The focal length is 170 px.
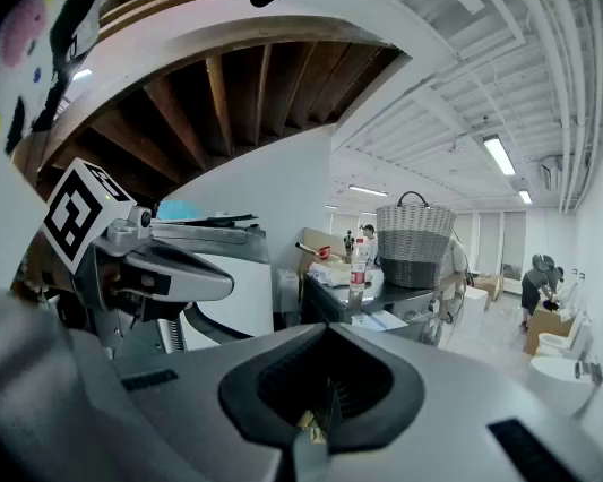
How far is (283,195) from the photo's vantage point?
1.86m

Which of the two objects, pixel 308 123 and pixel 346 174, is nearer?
pixel 308 123

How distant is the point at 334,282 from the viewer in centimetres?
75.9

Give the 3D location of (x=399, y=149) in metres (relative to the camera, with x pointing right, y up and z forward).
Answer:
(1.609, 1.553, 2.359)

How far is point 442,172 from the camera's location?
265.0cm

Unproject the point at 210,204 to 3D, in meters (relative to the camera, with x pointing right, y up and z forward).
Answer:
(-0.915, 0.364, 1.631)

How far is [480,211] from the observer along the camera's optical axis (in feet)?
10.88

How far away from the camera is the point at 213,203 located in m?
1.64

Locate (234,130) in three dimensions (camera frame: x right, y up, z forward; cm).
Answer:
(-63.0, 99.0, 137.0)

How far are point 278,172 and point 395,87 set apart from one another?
1.40 meters

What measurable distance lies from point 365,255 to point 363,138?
2.41 m

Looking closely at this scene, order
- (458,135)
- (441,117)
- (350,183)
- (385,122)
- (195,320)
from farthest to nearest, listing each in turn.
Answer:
(350,183) > (385,122) > (458,135) > (441,117) > (195,320)

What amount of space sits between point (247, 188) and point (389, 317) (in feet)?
5.58

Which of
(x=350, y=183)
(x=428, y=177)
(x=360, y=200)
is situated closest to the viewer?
(x=428, y=177)

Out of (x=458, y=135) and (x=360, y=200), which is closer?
(x=458, y=135)

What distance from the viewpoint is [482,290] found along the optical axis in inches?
86.55

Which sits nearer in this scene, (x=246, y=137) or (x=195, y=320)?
(x=195, y=320)

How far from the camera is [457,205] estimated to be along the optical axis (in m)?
3.66

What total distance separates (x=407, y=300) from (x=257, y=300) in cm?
56.9

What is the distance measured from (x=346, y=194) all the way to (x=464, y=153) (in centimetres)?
335.2

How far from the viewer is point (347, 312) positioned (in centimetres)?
53.0

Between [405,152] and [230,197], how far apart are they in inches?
109.99

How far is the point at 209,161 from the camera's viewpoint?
1.54m
